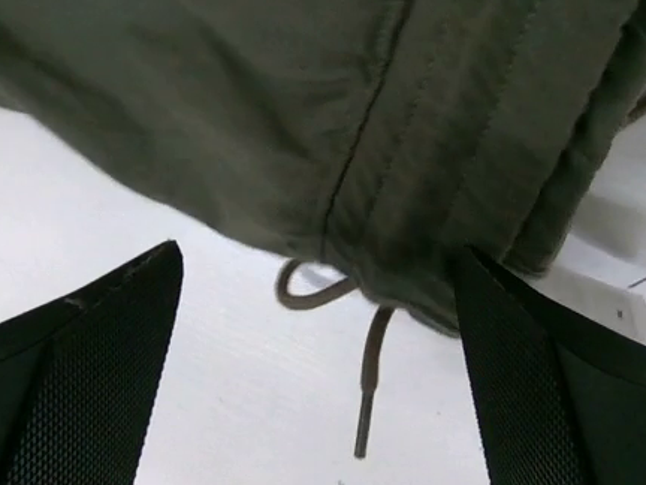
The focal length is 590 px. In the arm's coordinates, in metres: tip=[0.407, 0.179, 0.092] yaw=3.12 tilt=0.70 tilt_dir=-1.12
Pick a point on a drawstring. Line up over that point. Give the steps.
Drawstring: at (368, 365)
Spot straight below the gripper: (356, 215)
Offset right in the image ≈ -0.009 m (measured in the arm's xy plane; from this camera angle, the point appears right of the landing spot)
Offset up in the image ≈ -0.082 m
Image right, in the arm's axes = (cos(yaw), sin(yaw)) = (cos(3.12), sin(3.12)) = (-1.000, 0.022)
Image up, in the arm's axes = (-sin(yaw), cos(yaw)) = (-0.022, -1.000)
Move = offset right × image right + offset up × image up = -0.009 × (-1.000, 0.022) + (-0.082) × (-0.022, -1.000) = (0.011, 0.082) m
New position = tip + move = (0.407, 0.179) + (0.011, 0.082) = (0.418, 0.261) m
Length of the move = √(0.011² + 0.082²) = 0.083 m
Lined up already (within 0.02 m)? 0.083 ≥ 0.02, so no
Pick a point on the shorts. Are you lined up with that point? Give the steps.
Shorts: at (296, 6)
Spot straight below the gripper: (356, 215)
Offset right in the image ≈ -0.028 m
Offset up in the image ≈ 0.063 m
Image right, in the arm's axes = (cos(yaw), sin(yaw)) = (cos(3.12), sin(3.12)) = (-1.000, 0.022)
Image up, in the arm's axes = (-sin(yaw), cos(yaw)) = (-0.022, -1.000)
Move = offset right × image right + offset up × image up = -0.028 × (-1.000, 0.022) + 0.063 × (-0.022, -1.000) = (0.027, -0.064) m
New position = tip + move = (0.407, 0.179) + (0.027, -0.064) = (0.434, 0.115) m
Length of the move = √(0.027² + (-0.064)²) = 0.069 m
Lined up (within 0.02 m)? 0.069 ≥ 0.02, so no
